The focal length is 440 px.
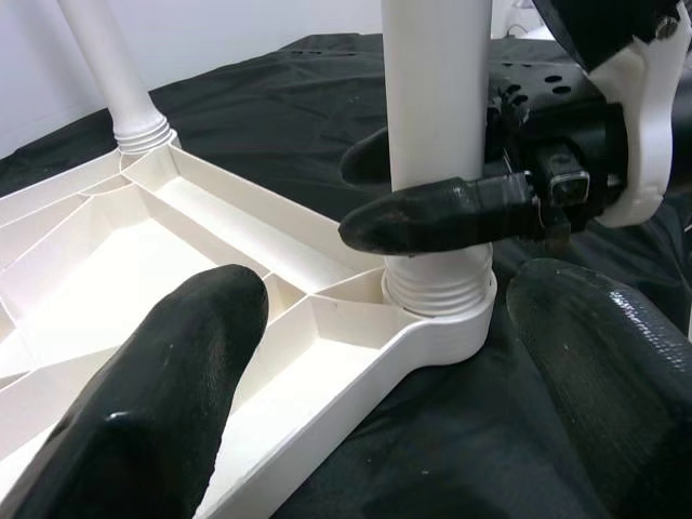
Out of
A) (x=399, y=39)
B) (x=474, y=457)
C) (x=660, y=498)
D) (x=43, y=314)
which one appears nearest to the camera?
(x=660, y=498)

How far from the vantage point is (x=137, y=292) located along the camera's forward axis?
0.288 meters

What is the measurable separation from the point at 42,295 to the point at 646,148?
1.129ft

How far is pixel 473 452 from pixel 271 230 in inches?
7.67

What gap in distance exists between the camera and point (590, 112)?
14.6cm

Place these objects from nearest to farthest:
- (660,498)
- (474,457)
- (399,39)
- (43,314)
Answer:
(660,498) < (399,39) < (474,457) < (43,314)

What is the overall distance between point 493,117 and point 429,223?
0.054 meters

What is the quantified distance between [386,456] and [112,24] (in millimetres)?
401

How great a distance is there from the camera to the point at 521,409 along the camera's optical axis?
0.199 meters

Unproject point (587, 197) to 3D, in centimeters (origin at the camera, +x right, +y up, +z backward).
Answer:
(8.0, 2.1, -14.9)

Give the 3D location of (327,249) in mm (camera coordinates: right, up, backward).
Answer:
(-14, 6, -278)

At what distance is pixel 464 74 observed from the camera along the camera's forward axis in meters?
0.147

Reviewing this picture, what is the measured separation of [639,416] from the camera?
6.1 centimetres

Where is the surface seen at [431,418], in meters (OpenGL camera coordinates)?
(0.038, -0.074, -0.204)

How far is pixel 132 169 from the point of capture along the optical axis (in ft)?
1.233

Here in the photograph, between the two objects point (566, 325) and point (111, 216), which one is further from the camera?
point (111, 216)

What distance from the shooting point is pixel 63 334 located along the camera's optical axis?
0.263 m

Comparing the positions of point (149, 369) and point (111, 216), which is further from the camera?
point (111, 216)

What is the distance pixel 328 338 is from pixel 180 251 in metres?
0.148

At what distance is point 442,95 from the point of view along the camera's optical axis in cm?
15.0

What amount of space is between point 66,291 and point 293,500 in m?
0.221

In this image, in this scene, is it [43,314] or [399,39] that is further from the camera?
[43,314]

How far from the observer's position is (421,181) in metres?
0.170
